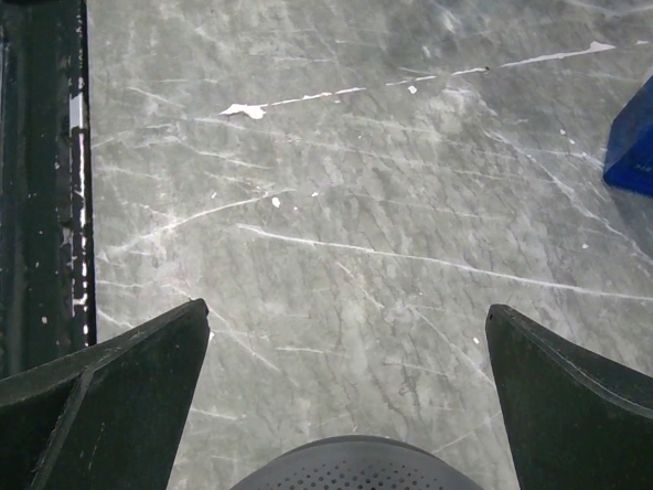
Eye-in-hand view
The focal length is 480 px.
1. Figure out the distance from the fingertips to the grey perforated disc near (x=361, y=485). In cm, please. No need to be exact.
13 cm
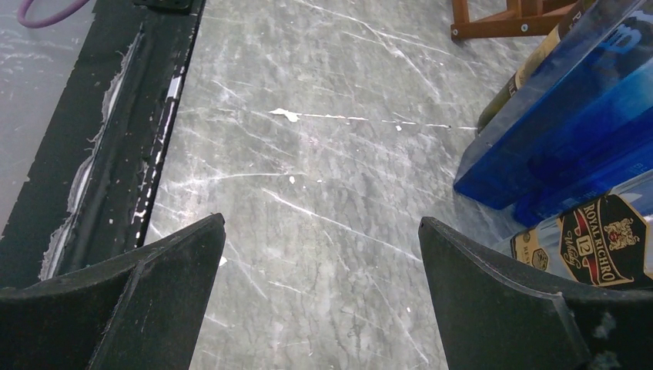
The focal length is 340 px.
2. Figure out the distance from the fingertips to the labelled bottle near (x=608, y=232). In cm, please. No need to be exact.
19 cm
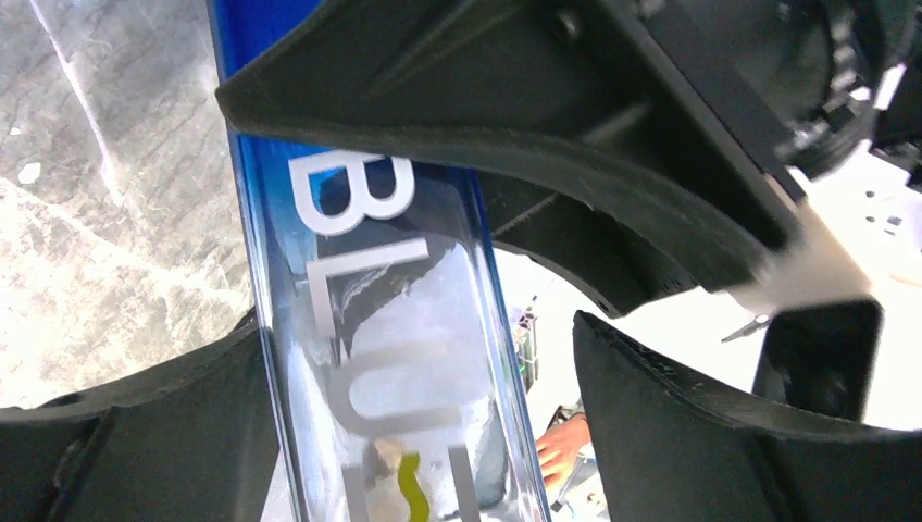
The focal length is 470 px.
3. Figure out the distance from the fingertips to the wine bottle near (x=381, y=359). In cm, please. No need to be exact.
4 cm
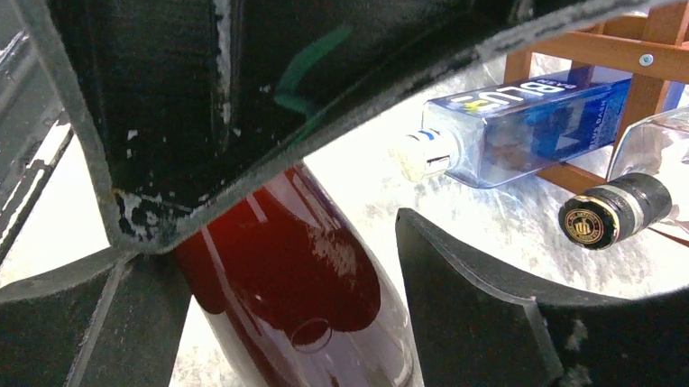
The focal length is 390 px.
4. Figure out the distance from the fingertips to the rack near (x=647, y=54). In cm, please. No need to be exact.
26 cm
